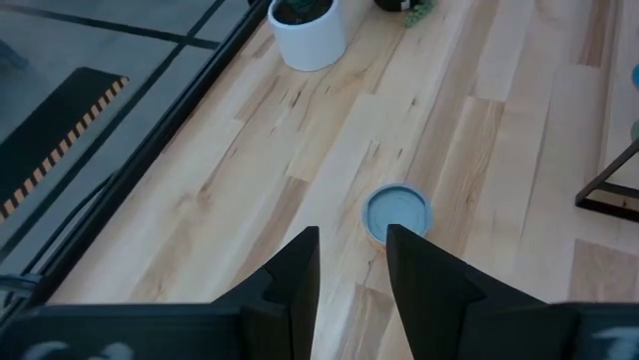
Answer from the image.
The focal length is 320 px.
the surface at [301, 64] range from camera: 47 cm
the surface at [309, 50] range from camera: 44 cm
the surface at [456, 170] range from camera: 35 cm
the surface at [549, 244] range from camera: 30 cm
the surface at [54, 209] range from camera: 158 cm
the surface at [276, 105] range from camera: 45 cm
